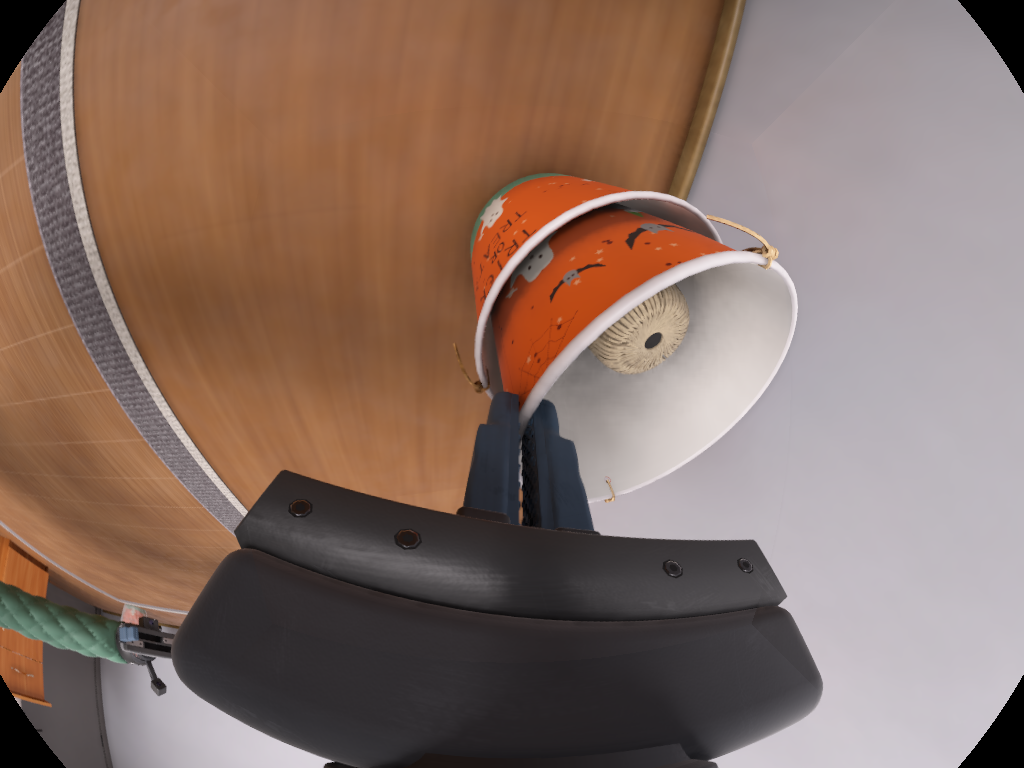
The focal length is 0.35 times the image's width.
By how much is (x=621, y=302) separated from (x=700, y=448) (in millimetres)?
176

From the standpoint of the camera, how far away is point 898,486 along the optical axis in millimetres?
119

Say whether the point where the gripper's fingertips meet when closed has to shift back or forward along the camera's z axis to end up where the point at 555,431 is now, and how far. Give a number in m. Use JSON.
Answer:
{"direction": "back", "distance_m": 0.026}

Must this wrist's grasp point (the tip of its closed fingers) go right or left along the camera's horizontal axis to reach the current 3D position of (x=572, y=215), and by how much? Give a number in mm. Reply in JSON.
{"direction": "right", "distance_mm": 24}

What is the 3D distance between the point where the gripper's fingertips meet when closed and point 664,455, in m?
0.145

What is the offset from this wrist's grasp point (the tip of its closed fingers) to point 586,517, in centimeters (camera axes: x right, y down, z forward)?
(1.6, 2.1, -6.5)

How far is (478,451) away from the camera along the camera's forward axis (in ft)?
0.344

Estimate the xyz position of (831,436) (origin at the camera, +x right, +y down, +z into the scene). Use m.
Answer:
(0.221, 0.036, 0.173)

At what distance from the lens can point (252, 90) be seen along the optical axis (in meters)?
0.134

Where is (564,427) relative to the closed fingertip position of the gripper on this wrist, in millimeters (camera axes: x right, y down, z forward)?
(34, 18, 99)

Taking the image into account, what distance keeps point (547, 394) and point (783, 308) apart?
0.173 metres

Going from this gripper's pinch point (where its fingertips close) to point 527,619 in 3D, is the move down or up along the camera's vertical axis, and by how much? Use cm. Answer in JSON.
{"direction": "down", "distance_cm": 2.3}

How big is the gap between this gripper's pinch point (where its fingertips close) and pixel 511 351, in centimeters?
3.1

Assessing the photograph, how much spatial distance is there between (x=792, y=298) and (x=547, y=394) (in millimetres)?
179

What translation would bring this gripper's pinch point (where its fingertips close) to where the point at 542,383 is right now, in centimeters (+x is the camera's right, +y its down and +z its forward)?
(0.7, -1.4, -3.0)

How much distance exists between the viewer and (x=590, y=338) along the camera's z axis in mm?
111

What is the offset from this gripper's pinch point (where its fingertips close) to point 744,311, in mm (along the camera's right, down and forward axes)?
(143, -59, 36)

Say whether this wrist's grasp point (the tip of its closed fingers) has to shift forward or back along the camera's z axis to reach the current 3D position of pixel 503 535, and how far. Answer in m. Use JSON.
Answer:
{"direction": "back", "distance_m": 0.092}

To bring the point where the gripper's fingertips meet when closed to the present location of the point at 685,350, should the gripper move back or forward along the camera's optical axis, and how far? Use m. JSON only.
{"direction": "forward", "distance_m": 0.096}

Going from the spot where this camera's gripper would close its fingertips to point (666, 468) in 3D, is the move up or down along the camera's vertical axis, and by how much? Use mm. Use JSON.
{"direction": "down", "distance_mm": 48}
